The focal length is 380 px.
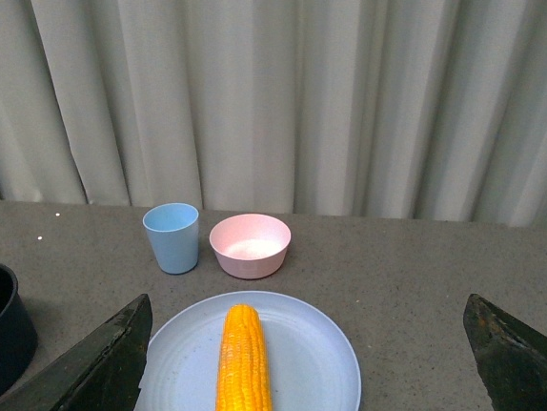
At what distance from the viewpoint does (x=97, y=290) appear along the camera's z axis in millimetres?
522

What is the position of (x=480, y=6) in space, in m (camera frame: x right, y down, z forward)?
(0.297, -0.285, 0.552)

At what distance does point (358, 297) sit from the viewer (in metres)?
0.51

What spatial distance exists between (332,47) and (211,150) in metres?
0.26

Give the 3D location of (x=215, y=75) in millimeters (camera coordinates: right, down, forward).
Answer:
(-90, -203, 599)

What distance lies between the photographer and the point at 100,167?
2.240 feet

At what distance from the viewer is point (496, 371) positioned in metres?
0.09

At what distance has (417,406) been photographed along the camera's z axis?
1.214 feet

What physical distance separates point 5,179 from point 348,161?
658mm

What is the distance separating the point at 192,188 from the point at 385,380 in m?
0.45

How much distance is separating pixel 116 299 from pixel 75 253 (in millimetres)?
150

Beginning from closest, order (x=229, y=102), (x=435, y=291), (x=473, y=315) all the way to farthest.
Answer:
(x=473, y=315) < (x=435, y=291) < (x=229, y=102)

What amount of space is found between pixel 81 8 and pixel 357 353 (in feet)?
2.01

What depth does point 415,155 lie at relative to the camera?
64.8cm

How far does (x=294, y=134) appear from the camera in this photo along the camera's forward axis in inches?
25.99

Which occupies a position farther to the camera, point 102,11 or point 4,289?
point 102,11

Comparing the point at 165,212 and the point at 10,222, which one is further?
the point at 10,222

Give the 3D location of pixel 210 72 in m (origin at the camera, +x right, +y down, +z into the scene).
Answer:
(-0.099, -0.208, 0.600)

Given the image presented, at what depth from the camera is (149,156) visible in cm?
65.8

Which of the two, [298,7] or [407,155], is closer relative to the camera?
[298,7]

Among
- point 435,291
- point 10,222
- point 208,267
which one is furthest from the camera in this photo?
point 10,222

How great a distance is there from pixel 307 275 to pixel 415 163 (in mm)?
281

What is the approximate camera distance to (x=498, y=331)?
0.09 meters
